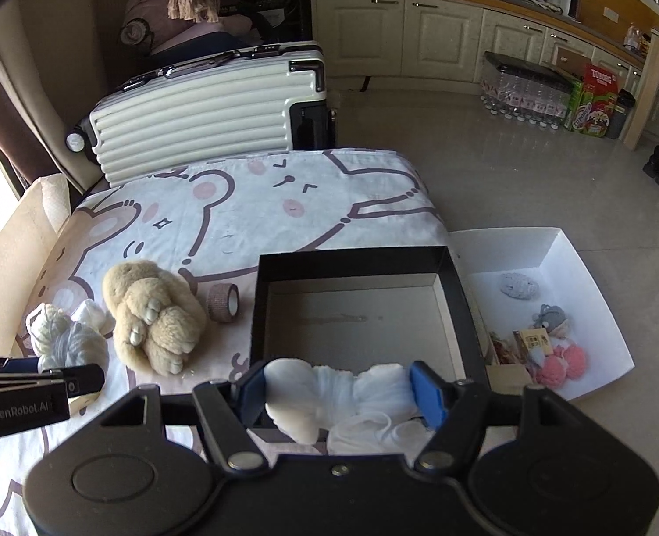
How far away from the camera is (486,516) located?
1.50 inches

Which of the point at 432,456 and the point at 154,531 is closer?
the point at 154,531

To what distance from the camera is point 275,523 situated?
0.040 meters

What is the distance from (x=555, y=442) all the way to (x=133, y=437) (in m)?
0.099

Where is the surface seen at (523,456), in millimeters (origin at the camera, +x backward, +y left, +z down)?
(-51, -41, 39)

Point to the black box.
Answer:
[364, 316]

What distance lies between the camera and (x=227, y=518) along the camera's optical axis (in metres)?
0.040

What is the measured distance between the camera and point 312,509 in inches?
1.74

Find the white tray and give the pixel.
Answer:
(557, 255)

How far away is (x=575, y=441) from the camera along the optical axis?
0.051 meters

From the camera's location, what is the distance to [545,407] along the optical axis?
2.83 inches

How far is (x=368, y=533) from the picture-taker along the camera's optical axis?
0.038 m

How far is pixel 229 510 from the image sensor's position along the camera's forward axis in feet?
0.139

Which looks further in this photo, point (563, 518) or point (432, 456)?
point (432, 456)

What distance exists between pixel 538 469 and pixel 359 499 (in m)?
0.037

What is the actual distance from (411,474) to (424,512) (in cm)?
1.1

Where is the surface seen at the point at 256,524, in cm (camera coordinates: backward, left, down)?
(-4.0, 1.2, 4.2)
